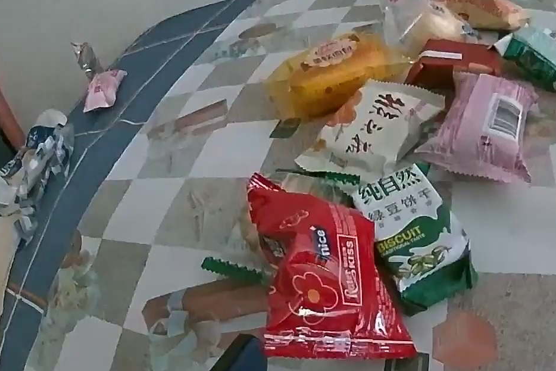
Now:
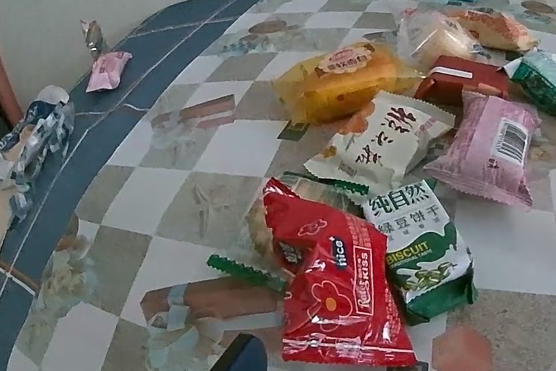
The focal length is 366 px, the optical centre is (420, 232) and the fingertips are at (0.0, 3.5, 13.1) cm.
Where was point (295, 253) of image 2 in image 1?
[281, 248]
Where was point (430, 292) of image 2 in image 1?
[425, 279]
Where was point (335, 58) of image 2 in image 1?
[320, 52]
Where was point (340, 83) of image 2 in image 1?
[326, 75]
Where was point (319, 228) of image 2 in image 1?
[300, 219]
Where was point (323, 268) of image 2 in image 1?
[304, 259]
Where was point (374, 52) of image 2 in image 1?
[359, 41]
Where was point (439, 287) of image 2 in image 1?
[434, 272]
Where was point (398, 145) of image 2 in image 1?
[388, 132]
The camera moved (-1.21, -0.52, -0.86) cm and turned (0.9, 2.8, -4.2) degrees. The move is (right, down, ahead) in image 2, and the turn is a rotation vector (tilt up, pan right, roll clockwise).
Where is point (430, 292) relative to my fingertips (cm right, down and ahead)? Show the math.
In image 1: (425, 279)
Lens distortion: small
With the camera's turn undone = (425, 279) rotated by (-0.9, -2.8, 4.2) degrees = (403, 284)
Disparity in x = 403 - 430 = -27 px
Pixels from centre = 403 - 420 = -17 px
Depth = (focal length × move right - pixels from centre × move ahead) / disparity = (366 × (-1.21) - (-17) × (-0.86)) / (-27) = (-442.86 - 14.62) / (-27) = -457.48 / (-27) = 16.9 cm
Right of the camera = (x - centre x) × depth / focal length = (430 - 420) × 16.9 / 366 = 0.5 cm
Down from the camera = (y - centre y) × depth / focal length = (292 - 232) × 16.9 / 366 = 2.8 cm
Offset = (right, down, depth) - fingertips = (0.5, 2.8, 16.9) - (0.0, 3.5, 13.1) = (0.5, -0.7, 3.8) cm
Would closing now pinch that exact spot? no
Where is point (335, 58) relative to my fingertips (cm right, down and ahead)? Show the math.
In image 1: (320, 52)
Lens distortion: too large to triangulate
Depth ≈ 25.5 cm
Right of the camera ≈ -6.6 cm
Down from the camera ≈ -13.5 cm
Offset = (right, down, depth) - fingertips = (-6.6, -13.5, 25.5) - (0.0, 3.5, 13.1) = (-6.6, -17.0, 12.4) cm
Would closing now pinch that exact spot? no
